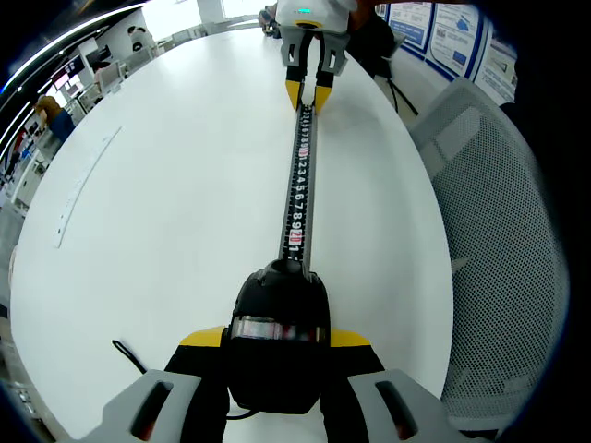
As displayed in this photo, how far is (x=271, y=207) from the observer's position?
18.0 centimetres

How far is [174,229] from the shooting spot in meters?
0.173

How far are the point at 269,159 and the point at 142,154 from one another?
0.203 meters

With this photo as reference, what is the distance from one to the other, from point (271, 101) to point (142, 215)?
24.9cm

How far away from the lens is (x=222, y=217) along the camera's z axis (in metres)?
0.176

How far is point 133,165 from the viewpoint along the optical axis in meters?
0.217

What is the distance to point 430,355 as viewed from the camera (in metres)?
0.119

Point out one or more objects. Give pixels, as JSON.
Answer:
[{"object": "grey mesh chair", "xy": [489, 231]}]

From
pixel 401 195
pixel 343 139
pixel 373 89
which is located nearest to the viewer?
pixel 401 195

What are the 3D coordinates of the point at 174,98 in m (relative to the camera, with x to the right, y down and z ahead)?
(-0.235, -0.289, 0.297)

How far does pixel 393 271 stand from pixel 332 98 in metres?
0.284

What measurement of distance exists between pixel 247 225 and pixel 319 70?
21.9 cm

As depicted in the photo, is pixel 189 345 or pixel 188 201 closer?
pixel 189 345

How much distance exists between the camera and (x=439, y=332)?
4.99 inches

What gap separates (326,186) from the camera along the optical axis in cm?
18.9

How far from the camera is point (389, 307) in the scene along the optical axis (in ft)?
0.464

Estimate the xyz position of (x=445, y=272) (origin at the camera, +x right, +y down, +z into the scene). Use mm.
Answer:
(168, 41, 150)

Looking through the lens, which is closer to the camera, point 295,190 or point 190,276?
point 190,276
